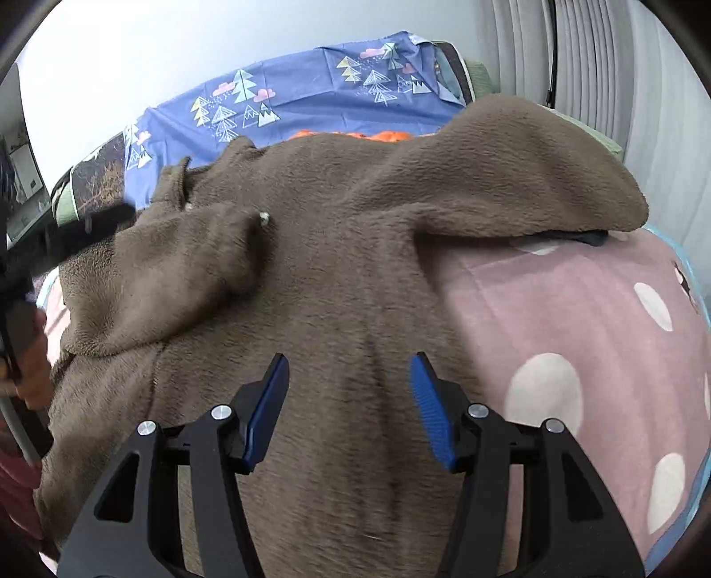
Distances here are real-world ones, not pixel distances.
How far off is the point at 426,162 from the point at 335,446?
0.242 metres

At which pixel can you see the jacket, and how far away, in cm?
(333, 311), 21.5 cm

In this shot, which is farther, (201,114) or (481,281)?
(201,114)

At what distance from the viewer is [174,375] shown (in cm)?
21.8

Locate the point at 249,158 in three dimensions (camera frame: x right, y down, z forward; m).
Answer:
(-0.157, -0.204, 0.365)

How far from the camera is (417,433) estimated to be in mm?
148

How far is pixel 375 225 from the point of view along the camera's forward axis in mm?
233

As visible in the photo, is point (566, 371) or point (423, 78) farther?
point (423, 78)

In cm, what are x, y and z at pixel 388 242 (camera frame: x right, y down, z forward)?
(2.9, -4.0, 21.7)

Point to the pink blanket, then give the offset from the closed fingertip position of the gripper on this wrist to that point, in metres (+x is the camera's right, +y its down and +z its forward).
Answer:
(578,320), offset (0.202, -0.010, 0.054)

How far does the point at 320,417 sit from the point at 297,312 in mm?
94

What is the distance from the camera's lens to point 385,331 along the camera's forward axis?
0.191 m

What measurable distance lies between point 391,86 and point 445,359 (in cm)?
108.3

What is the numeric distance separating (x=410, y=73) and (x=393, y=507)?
1243 millimetres

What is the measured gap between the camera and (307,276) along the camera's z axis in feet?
0.820

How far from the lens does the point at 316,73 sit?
0.802 m

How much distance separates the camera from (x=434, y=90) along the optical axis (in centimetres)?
85.0

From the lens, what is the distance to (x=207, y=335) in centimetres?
24.2

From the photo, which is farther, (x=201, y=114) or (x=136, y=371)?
(x=201, y=114)
